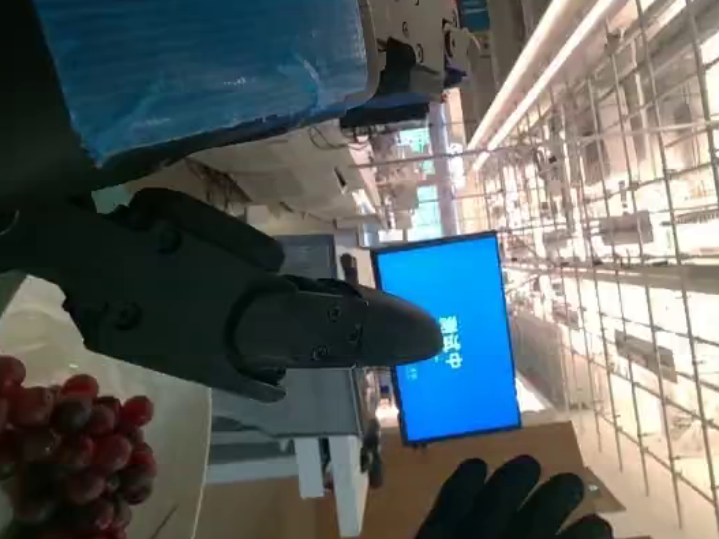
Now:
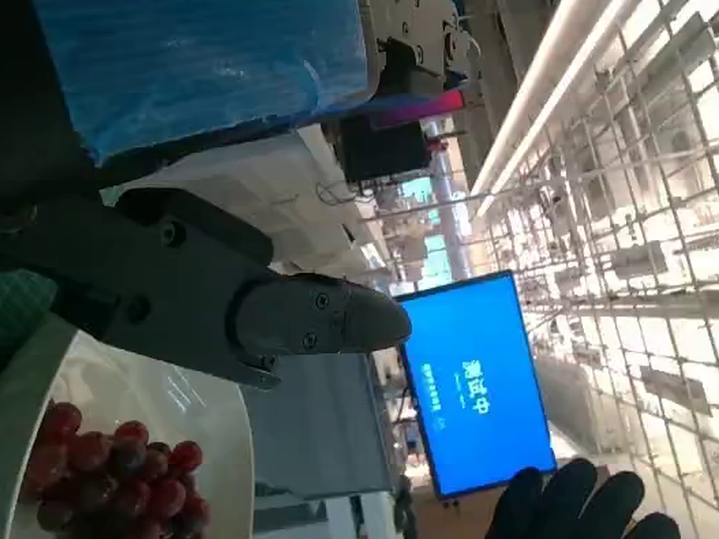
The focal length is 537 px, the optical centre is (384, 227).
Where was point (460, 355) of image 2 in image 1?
[439, 310]
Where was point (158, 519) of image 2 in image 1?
[103, 473]
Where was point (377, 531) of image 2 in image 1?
[342, 471]
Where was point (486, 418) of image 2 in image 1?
[458, 373]
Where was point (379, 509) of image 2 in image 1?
[346, 452]
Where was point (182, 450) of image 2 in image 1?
[132, 406]
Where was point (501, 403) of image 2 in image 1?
[473, 360]
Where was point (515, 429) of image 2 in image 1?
[484, 385]
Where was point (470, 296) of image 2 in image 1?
[455, 254]
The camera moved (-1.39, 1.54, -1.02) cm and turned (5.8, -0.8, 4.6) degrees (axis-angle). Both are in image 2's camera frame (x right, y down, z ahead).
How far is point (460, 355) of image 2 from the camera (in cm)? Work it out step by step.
In image 1: (439, 310)
Lens distortion: small
Without the rotation = (439, 310) rotated by (-5.8, 0.8, -4.6) degrees = (457, 362)
Shift in y = 362 - 355 = 7 px, too small to triangulate
Depth by eye ~ 140.1 cm
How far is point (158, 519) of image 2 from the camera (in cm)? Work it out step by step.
In image 1: (103, 473)
Lens distortion: small
Without the rotation = (103, 473) rotated by (-5.8, 0.8, -4.6) degrees = (121, 563)
Shift in y = 563 - 519 = 44 px
Pixels from centre = 563 - 227 = 336 px
Depth = (focal length * move down - pixels from centre * move ahead) / shift = (537 * 1.54 - 336 * (-1.02)) / 44 = (826.98 - (-342.72)) / 44 = 1169.7 / 44 = 26.6 cm
